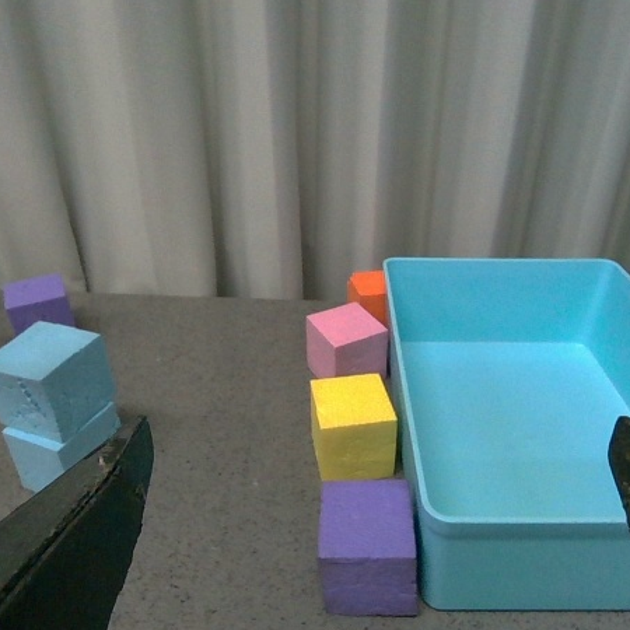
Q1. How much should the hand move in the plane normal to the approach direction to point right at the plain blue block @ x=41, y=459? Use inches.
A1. Left 8.7 in and down 9.4 in.

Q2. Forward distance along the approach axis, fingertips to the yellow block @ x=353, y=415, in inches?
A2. 10.0 in.

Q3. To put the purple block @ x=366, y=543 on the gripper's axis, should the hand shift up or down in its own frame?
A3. Down.

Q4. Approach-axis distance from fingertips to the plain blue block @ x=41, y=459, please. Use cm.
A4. 22.7 cm.

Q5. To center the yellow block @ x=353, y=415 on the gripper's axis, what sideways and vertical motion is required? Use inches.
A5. Right 0.5 in and down 8.6 in.

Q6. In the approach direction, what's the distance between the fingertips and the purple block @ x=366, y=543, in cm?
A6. 14.4 cm.

